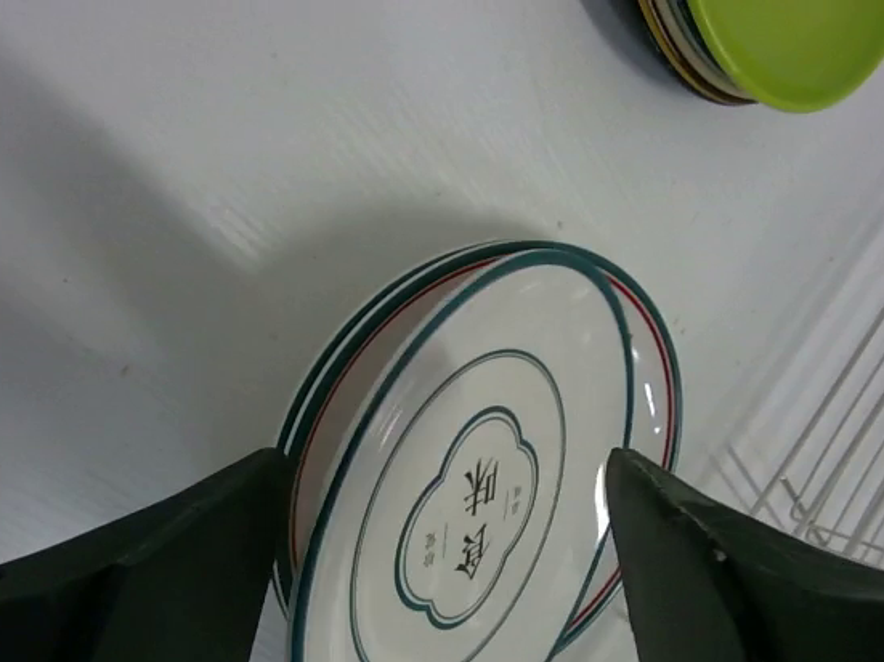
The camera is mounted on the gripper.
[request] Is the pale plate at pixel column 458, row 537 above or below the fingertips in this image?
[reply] below
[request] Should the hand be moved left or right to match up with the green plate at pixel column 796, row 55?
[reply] right
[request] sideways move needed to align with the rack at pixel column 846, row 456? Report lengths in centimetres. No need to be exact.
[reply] right 26 cm
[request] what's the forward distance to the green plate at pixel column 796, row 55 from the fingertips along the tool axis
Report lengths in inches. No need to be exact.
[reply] approx. 7 in
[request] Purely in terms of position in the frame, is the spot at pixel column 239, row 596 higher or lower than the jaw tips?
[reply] lower
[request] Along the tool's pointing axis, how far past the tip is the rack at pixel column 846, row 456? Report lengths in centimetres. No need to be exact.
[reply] approx. 14 cm
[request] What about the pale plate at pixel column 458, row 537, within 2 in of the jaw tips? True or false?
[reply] false
